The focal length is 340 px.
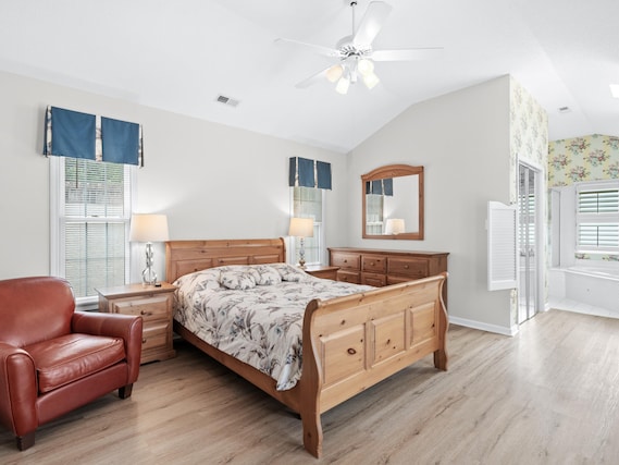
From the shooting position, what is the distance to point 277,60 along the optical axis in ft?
12.4

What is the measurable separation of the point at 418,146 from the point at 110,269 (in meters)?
4.46

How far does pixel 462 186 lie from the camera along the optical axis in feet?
15.6

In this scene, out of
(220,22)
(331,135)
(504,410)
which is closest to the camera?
(504,410)

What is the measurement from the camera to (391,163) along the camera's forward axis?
5.61 m

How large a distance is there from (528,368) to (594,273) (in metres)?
3.80

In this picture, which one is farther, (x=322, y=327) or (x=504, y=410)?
(x=504, y=410)

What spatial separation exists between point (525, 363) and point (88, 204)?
465 cm

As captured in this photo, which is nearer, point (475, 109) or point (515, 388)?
point (515, 388)

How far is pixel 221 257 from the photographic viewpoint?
4313mm

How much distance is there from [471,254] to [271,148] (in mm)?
3131

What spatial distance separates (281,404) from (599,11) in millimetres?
3977

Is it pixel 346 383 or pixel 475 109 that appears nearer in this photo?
pixel 346 383

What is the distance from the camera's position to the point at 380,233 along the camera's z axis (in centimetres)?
576

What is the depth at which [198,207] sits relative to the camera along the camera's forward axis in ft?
13.8

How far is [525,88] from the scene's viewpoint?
4.69 metres

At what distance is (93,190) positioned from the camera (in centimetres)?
344

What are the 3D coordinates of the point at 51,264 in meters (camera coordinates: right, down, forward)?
(-2.45, 0.30, 3.17)

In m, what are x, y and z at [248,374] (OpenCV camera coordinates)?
(-0.47, 1.08, 2.61)

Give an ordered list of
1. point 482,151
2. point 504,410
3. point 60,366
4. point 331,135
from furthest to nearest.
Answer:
1. point 331,135
2. point 482,151
3. point 504,410
4. point 60,366

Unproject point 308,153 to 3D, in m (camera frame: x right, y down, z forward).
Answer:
(-0.03, -1.28, 5.54)

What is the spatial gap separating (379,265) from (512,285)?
5.51ft

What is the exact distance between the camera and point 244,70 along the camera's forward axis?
377 centimetres
